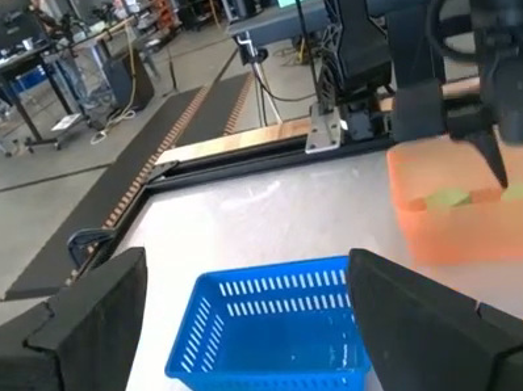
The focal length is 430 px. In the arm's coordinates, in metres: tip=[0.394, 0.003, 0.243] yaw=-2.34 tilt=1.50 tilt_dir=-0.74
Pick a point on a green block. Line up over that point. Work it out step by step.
Green block: pixel (452, 194)
Spot straight below the gripper: below the picture
Gap right in the picture ≈ 0.180 m
Gap up in the picture ≈ 0.286 m
Picture right, in the arm's axes = (cos(yaw), sin(yaw)) = (cos(-2.34), sin(-2.34)) = (-0.696, -0.718)
Picture up, in the arm's axes = (-sin(yaw), cos(yaw)) = (0.718, -0.696)
Move = gap right × picture right + gap up × picture up = 0.180 × (-0.696, -0.718) + 0.286 × (0.718, -0.696) = (0.080, -0.328) m
Goal = tip + move = (0.394, 0.003) + (0.080, -0.328) = (0.474, -0.325) m
Distance to move = √(0.080² + (-0.328)²) = 0.338 m
Lined up before the move (within 0.02 m)? 0.338 ≥ 0.02, so no
